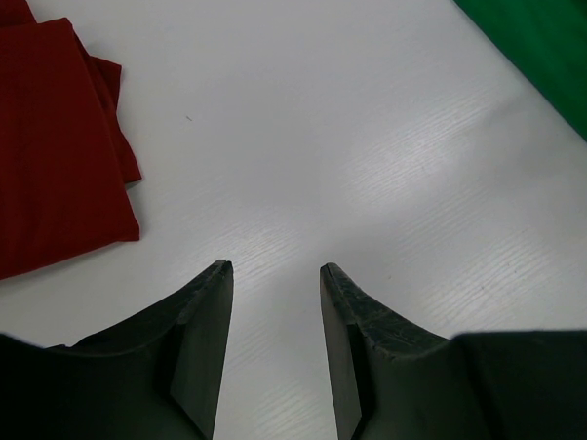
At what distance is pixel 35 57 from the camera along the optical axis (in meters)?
0.291

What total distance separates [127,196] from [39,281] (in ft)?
0.370

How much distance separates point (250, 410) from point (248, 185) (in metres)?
0.192

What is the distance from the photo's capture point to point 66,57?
0.976 ft

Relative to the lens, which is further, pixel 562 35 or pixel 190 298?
pixel 562 35

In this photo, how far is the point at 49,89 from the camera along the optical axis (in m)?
0.291

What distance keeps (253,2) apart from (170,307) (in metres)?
0.349

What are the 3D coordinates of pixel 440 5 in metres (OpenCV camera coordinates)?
(0.139, -0.203, 0.362)

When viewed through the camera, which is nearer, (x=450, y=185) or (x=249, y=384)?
(x=249, y=384)

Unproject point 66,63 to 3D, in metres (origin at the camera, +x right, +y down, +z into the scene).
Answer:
(-0.178, -0.122, 0.297)

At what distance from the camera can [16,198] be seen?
0.926 ft

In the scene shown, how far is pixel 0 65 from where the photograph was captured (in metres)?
0.283

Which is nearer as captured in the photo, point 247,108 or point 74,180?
point 74,180

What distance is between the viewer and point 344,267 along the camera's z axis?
0.333 metres

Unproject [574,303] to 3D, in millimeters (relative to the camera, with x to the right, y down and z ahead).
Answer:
(246, 73, 331)

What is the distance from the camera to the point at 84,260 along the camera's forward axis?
0.331 meters

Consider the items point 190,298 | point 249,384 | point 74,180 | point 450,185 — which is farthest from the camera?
point 450,185

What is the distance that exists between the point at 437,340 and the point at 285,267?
0.844 ft

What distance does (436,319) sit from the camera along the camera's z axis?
32.9 centimetres

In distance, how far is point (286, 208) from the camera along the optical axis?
1.111ft

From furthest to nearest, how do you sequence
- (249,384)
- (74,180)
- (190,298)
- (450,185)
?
(450,185)
(249,384)
(74,180)
(190,298)

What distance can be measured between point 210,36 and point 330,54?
4.45 inches

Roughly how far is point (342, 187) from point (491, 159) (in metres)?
0.139
